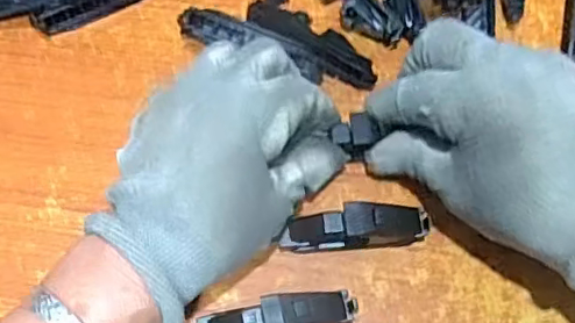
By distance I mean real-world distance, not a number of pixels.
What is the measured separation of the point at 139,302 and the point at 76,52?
176 millimetres

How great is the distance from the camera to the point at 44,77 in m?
0.383

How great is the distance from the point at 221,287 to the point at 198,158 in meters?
0.083

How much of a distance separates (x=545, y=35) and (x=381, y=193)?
0.463 ft

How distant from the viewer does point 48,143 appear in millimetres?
366

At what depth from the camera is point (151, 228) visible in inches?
11.25

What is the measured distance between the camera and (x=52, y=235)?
1.134ft

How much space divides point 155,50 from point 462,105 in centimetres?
18.6

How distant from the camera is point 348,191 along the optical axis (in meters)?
0.360

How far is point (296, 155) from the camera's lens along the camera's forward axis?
1.101 feet

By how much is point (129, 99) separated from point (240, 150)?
117 millimetres

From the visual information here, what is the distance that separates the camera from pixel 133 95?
381 millimetres

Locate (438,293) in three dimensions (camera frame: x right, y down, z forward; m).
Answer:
(0.077, 0.068, 0.337)

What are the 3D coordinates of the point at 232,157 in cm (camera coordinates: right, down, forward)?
(-2.4, -0.1, 28.8)

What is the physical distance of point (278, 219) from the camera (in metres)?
0.318

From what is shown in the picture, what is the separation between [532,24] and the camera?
0.408 meters

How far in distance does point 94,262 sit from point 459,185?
0.167 meters

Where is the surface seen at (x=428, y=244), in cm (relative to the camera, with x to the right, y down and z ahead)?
(7.4, 4.4, 34.8)
